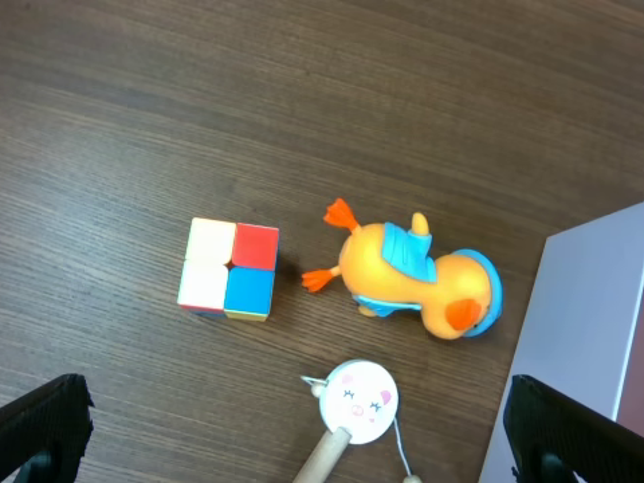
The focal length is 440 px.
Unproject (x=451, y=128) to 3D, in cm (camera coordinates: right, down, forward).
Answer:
(10.0, -8.8, 34.2)

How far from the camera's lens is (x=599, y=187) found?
351 millimetres

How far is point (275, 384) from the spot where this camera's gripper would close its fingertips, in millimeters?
188

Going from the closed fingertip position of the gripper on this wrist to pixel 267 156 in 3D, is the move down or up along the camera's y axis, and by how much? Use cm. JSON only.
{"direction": "up", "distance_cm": 9.5}

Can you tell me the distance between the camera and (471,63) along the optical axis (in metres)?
0.361

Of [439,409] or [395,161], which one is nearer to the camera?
[439,409]

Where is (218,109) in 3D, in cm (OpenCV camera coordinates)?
(-7.6, -9.6, 31.4)

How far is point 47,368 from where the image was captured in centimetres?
25.2

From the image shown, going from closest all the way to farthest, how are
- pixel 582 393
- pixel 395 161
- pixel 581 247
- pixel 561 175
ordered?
pixel 582 393 < pixel 581 247 < pixel 395 161 < pixel 561 175

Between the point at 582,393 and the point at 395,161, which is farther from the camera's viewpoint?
the point at 395,161

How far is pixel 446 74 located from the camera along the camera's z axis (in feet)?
1.163

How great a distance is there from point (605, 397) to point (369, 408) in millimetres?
123

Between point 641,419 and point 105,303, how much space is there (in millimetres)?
367

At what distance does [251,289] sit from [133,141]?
0.483ft

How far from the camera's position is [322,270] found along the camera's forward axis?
11.67 inches

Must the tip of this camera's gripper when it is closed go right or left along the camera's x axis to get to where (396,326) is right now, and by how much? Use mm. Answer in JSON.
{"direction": "right", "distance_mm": 55}

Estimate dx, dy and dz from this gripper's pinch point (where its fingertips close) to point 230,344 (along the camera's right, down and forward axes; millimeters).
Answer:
(-53, 31, 179)

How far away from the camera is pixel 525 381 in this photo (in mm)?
91

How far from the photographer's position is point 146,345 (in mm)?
265

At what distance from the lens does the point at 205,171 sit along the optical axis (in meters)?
0.300

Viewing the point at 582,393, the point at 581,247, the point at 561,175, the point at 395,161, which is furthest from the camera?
the point at 561,175

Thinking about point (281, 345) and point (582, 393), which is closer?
point (582, 393)

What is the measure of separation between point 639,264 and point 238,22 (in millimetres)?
312

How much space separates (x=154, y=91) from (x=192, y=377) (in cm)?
20.2

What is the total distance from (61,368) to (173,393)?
69 mm

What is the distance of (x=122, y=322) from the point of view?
0.266m

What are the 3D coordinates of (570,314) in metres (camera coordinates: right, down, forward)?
(0.149, 0.044, 0.269)
